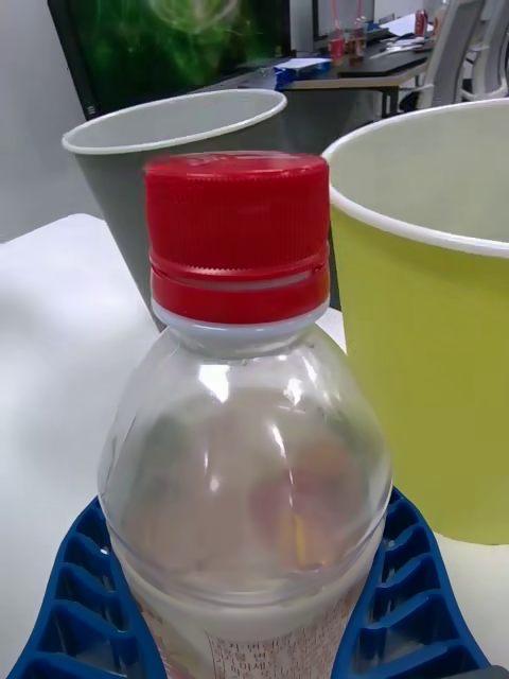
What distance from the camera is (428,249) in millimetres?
148

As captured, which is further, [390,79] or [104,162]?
[390,79]

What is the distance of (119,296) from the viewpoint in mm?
601

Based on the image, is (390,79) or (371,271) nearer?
(371,271)

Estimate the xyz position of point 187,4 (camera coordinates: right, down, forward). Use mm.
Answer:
(-224, -1200, 1462)

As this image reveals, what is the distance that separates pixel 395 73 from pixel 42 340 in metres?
1.76

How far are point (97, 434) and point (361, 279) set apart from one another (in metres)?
0.31

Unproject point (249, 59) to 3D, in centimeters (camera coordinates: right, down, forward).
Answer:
(-0.3, -122.3, 178.2)

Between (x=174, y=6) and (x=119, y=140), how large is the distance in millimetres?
1367

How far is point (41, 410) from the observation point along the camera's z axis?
441 millimetres

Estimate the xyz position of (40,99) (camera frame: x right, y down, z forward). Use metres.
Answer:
(-0.759, -0.884, 1.493)

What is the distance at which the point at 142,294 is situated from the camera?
0.46 meters

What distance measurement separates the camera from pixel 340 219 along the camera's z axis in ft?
0.60

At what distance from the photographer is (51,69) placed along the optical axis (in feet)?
4.87

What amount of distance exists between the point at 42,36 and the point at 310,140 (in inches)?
69.94

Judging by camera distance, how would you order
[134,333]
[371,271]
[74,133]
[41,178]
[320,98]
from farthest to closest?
[320,98]
[41,178]
[134,333]
[74,133]
[371,271]

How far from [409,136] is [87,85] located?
1.41 metres

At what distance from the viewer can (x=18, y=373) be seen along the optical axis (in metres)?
0.49

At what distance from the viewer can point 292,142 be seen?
2655 mm

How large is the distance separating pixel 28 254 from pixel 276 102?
0.58 meters

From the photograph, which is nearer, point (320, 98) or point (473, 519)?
point (473, 519)

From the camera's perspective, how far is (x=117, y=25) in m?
1.31

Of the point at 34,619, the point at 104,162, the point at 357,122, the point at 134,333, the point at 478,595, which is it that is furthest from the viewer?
the point at 357,122
